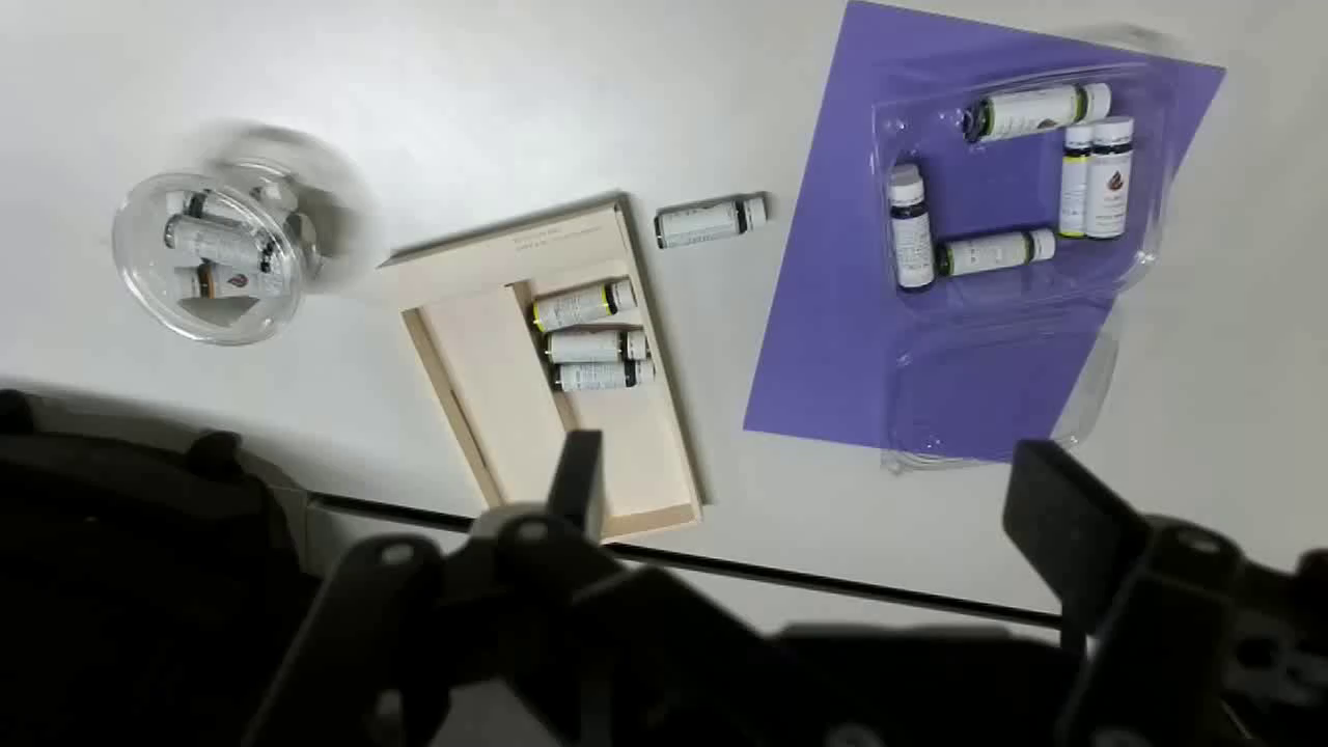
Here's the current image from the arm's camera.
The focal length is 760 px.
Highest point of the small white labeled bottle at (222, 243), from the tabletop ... 6.5cm
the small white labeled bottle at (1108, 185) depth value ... 50.3cm
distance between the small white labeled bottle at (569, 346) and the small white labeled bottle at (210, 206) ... 25.4cm
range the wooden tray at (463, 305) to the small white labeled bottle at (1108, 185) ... 46.0cm
